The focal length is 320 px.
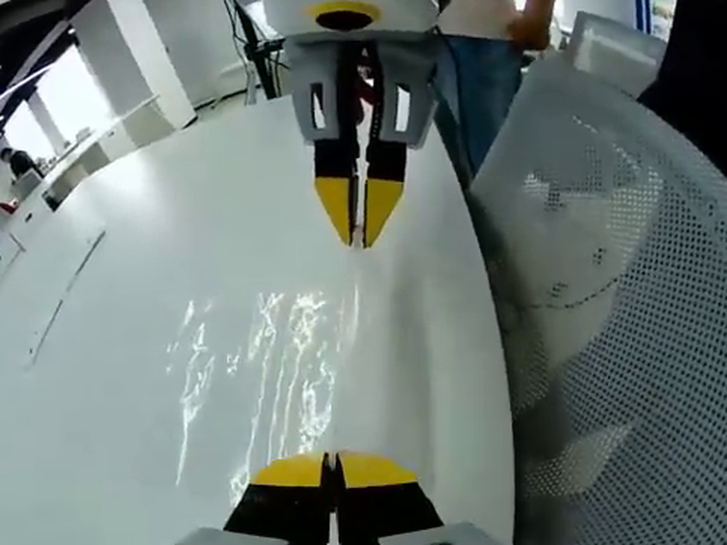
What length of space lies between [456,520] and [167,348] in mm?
263

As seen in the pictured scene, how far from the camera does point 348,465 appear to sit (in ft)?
0.291

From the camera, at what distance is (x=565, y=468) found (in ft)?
0.426

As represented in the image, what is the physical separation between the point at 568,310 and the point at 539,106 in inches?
6.26

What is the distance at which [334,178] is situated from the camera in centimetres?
18.1

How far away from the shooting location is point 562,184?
0.623 ft

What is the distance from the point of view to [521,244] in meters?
0.231

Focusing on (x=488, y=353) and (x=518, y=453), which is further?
(x=488, y=353)

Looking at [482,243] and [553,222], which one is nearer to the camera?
[553,222]

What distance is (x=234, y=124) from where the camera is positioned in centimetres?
63.1

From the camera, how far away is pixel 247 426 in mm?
186

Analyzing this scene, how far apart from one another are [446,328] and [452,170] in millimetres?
206

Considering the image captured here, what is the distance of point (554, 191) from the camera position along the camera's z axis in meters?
0.198

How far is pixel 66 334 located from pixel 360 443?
40.8 centimetres

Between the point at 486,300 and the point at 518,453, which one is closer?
the point at 518,453

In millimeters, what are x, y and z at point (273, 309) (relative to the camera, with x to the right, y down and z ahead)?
(-73, 29, 251)

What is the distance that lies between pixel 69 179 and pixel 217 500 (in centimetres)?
319.2

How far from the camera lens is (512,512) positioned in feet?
0.413

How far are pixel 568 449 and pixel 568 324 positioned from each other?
77 millimetres

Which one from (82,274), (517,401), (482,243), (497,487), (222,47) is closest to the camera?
(497,487)

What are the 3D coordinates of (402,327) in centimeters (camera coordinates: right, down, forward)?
(2.8, 3.8, 22.1)

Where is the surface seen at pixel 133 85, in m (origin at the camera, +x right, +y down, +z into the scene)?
(-2.812, -2.548, 2.791)

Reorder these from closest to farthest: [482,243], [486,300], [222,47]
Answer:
1. [486,300]
2. [482,243]
3. [222,47]
